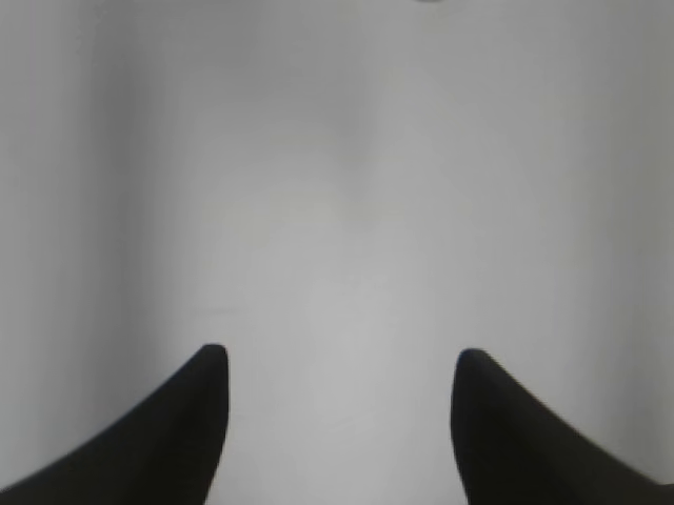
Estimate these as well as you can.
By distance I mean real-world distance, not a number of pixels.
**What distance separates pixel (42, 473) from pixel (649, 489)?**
Approximately 3.2 inches.

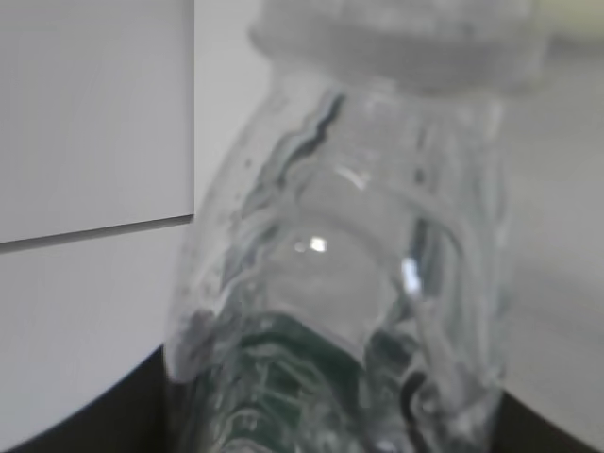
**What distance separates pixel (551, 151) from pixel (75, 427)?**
Approximately 7.3 inches.

